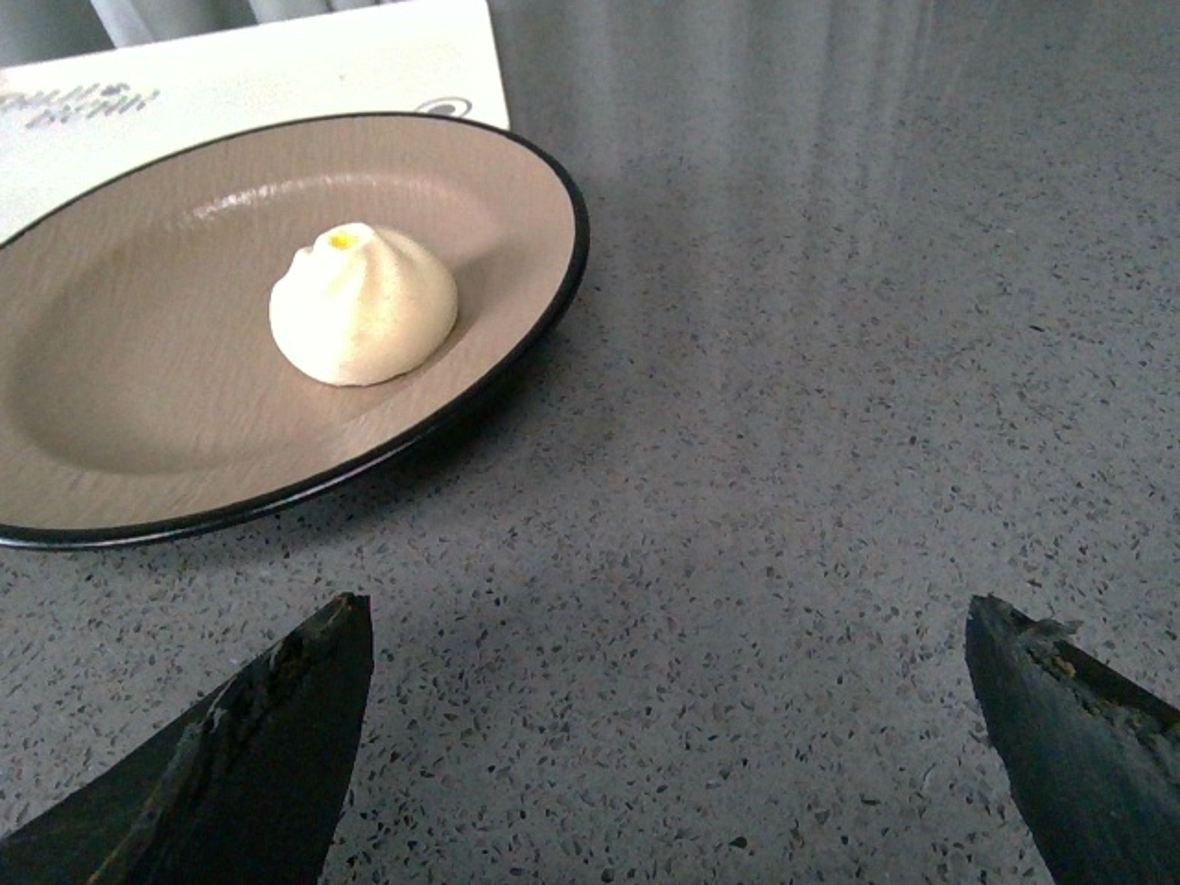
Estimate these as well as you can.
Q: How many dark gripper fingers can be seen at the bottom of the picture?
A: There are two dark gripper fingers.
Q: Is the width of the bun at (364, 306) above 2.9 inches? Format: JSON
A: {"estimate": false}
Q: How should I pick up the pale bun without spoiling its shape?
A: Hold it gently by its sides near the base, without squeezing hard or pressing on its pleated top.
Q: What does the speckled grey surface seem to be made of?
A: Polished stone or terrazzo
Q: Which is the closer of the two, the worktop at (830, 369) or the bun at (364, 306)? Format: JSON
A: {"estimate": "bun"}
